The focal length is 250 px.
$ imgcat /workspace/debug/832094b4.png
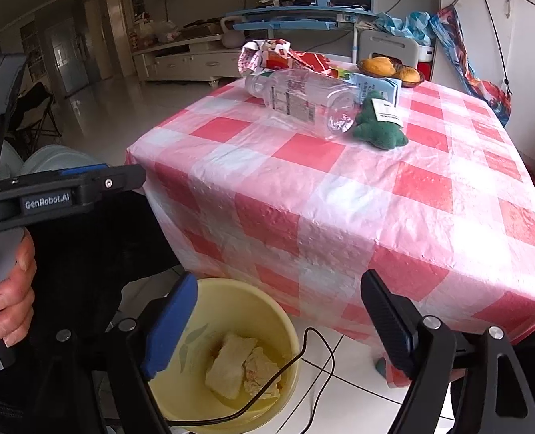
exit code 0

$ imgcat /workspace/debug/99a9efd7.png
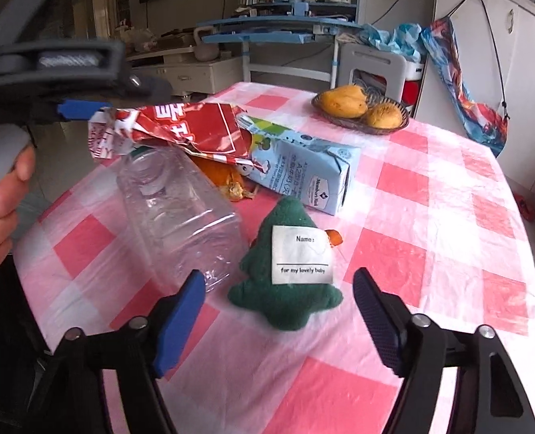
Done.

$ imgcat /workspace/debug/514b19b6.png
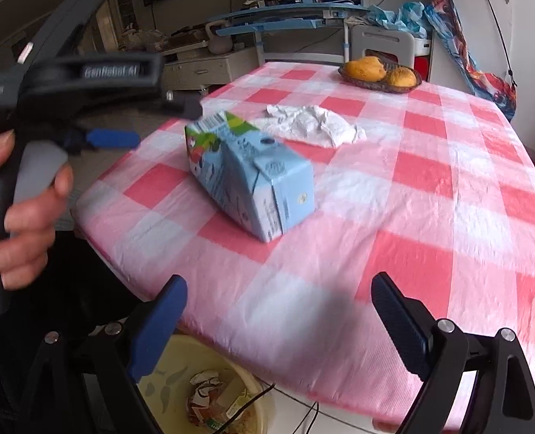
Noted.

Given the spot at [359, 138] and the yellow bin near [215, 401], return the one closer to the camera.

spot at [359, 138]

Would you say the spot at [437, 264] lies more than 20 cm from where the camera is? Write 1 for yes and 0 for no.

0

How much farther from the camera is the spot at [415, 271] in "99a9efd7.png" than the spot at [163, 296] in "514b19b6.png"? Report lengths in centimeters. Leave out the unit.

5.9

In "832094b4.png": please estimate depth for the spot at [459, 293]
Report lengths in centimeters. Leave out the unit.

13.2

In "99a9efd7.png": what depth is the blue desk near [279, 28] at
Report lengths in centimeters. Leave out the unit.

86.1

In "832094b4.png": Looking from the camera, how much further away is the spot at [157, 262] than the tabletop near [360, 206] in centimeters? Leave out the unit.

19.5

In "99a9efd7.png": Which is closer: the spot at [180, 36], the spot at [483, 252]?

spot at [483, 252]

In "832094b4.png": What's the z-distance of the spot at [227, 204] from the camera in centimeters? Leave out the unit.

20.9

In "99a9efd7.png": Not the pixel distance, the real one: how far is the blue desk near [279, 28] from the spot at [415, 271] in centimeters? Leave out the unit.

113.2

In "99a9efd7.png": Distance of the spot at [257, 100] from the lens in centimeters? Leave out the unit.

37.4

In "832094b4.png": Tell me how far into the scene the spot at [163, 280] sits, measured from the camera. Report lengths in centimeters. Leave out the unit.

62.8

